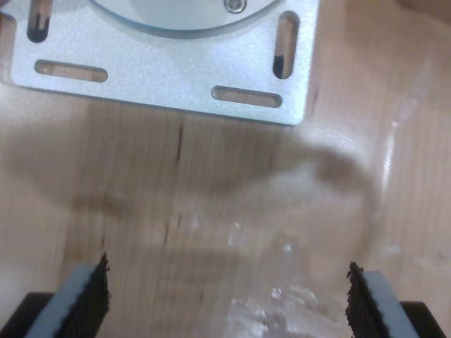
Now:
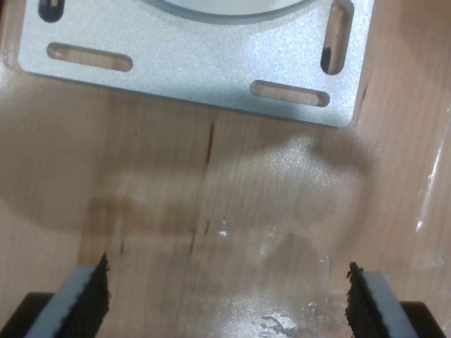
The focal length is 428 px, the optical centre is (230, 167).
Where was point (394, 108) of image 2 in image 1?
[345, 107]
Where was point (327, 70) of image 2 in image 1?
[281, 75]
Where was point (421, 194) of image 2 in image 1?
[375, 185]
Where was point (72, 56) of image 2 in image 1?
[57, 71]
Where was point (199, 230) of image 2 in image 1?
[172, 223]
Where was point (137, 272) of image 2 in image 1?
[116, 263]
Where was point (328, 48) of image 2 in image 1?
[281, 55]
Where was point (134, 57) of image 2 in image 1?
[109, 70]
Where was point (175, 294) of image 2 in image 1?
[152, 283]
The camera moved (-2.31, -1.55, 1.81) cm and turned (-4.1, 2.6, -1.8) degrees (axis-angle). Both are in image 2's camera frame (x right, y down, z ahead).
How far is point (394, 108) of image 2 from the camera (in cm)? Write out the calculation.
Same point in image 1: (345, 107)
Lens distortion: small
Without the rotation = (345, 107) rotated by (4.1, -2.6, 1.8) degrees = (328, 80)
Parallax in x = 328 - 394 = -66 px
Pixels from centre = 328 - 230 = 98 px
Depth = (focal length · move right - pixels from centre · move ahead) / parallax = (428 · (-2.31) - 98 · 1.81) / (-66) = (-988.68 - 177.38) / (-66) = -1166.06 / (-66) = 17.7 cm
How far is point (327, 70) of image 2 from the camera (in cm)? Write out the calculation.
Same point in image 1: (281, 75)
Lens distortion: small
Without the rotation = (281, 75) rotated by (4.1, -2.6, 1.8) degrees = (266, 44)
Parallax in x = 266 - 327 = -61 px
Pixels from centre = 266 - 230 = 36 px
Depth = (focal length · move right - pixels from centre · move ahead) / parallax = (428 · (-2.31) - 36 · 1.81) / (-61) = (-988.68 - 65.16) / (-61) = -1053.84 / (-61) = 17.3 cm
